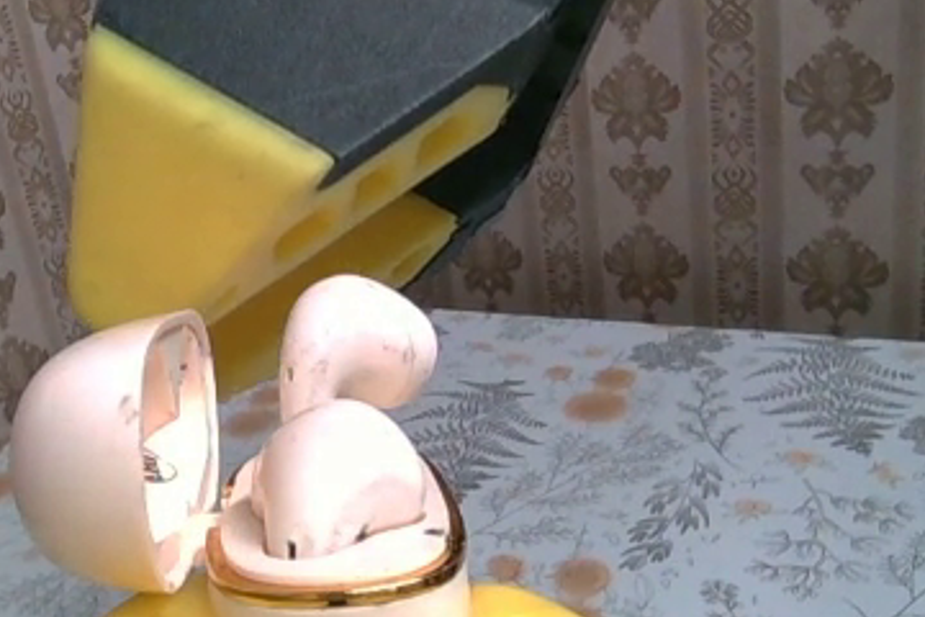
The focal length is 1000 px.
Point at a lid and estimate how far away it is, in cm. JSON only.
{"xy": [116, 469], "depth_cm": 8.0}
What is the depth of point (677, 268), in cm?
79.9
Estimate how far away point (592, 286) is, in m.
0.844
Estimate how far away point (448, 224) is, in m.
0.180
